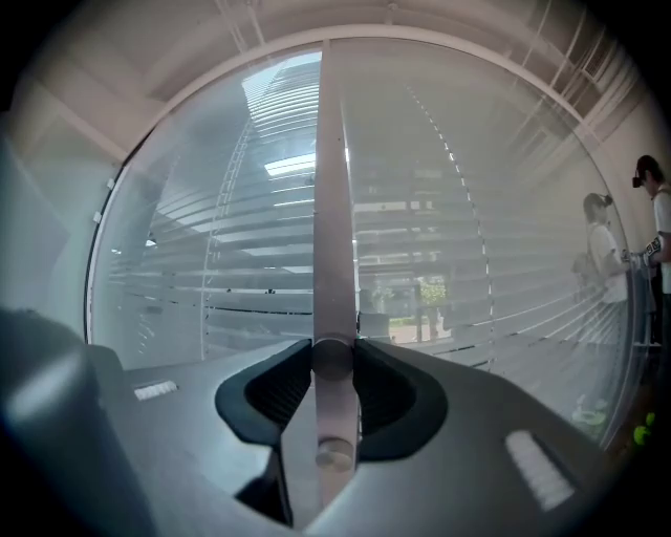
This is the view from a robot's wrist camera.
- Can you tell how far pixel (342, 320) is from the camera?
- ~4.0 in
- How far away from the viewer does pixel (330, 401) sit?
- ~3.7 in
- From the camera, how far is the small round knob @ (330, 358)? Write 'None' for anything that's not in the picture.
- ~3.8 in
